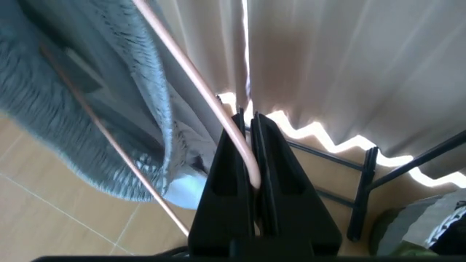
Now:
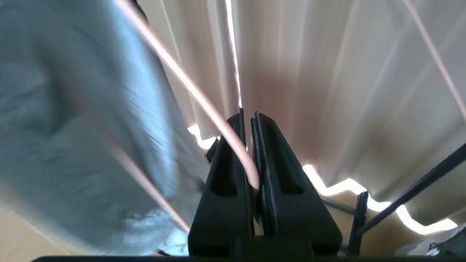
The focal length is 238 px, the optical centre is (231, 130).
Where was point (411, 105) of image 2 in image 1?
[446, 51]
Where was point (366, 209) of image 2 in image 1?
[375, 165]
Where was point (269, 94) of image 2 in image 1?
[279, 45]
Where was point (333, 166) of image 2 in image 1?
[344, 125]
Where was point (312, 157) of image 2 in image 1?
[321, 114]
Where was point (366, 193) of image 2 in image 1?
[376, 149]
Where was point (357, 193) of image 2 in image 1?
[366, 148]
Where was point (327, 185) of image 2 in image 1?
[336, 143]
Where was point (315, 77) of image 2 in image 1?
[337, 22]
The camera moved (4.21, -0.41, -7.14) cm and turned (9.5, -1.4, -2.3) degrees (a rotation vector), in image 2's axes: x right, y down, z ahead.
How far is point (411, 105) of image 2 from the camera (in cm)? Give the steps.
Same point in image 1: (446, 51)
Lens distortion: small
Without the rotation = (446, 51) rotated by (-9.5, 1.4, 2.3) degrees = (451, 100)
Parallax in x = 451 - 411 = 40 px
Pixels from centre = 451 - 231 = 220 px
Depth = (focal length * move right - pixels from centre * move ahead) / parallax = (238 * 4.21 - 220 * (-7.14)) / 40 = (1001.98 - (-1570.8)) / 40 = 2572.78 / 40 = 64.3 cm
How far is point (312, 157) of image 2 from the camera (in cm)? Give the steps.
Same point in image 1: (321, 114)
Lens distortion: small
Without the rotation = (321, 114) rotated by (-9.5, 1.4, 2.3) degrees = (328, 157)
Parallax in x = 328 - 312 = 16 px
Pixels from centre = 328 - 231 = 97 px
Depth = (focal length * move right - pixels from centre * move ahead) / parallax = (238 * 4.21 - 97 * (-7.14)) / 16 = (1001.98 - (-692.58)) / 16 = 1694.56 / 16 = 105.9 cm
